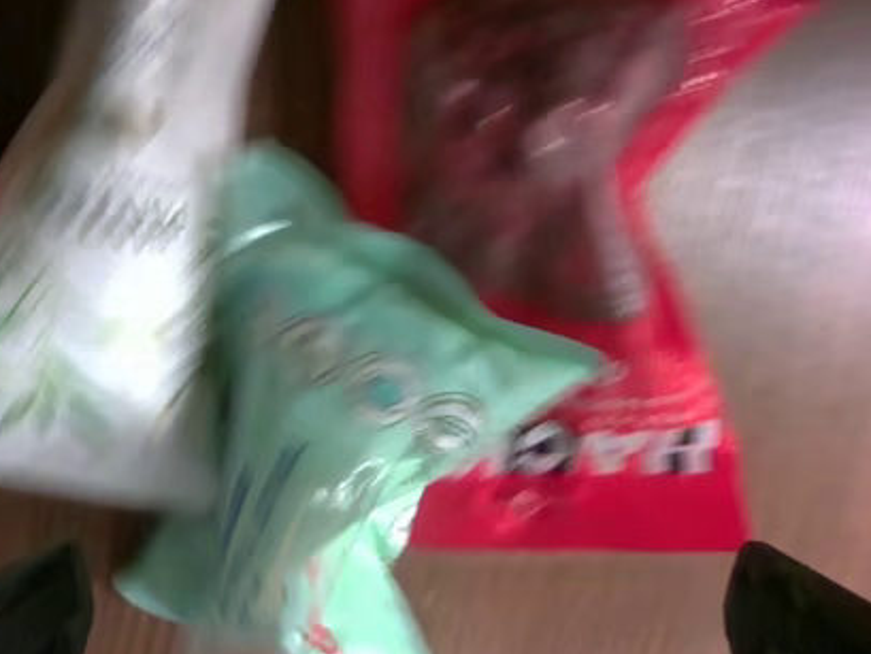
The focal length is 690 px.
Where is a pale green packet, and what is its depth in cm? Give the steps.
Pixel: (384, 378)
Edge pixels: (226, 632), (425, 247)
Apparent size = √((425 - 226)² + (632 - 247)²) = 433 px
Physical size ≈ 9.5 cm
Distance = focal length × physical size / apparent size = 690 × 9.5 / 433 = 15.1 cm
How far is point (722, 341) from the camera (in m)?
0.220
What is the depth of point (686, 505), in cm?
18.0
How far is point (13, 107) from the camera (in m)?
0.156
